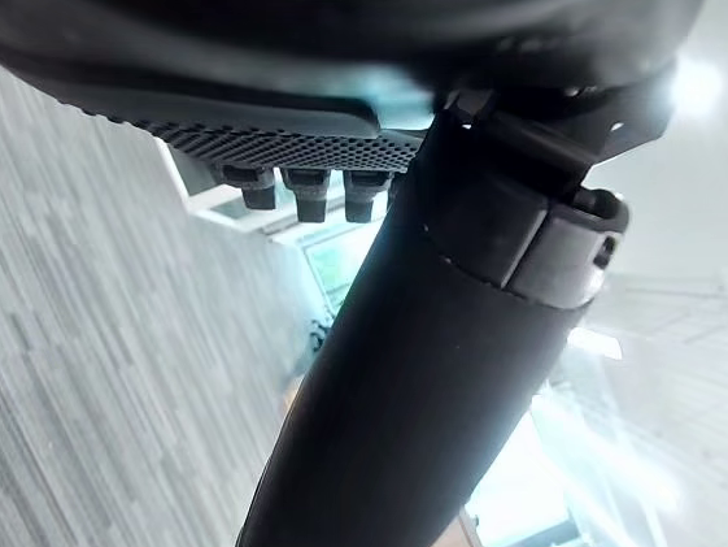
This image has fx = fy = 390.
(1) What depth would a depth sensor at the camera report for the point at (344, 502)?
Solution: 0.062 meters
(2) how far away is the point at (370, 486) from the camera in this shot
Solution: 0.060 meters
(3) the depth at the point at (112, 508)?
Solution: 1.077 meters
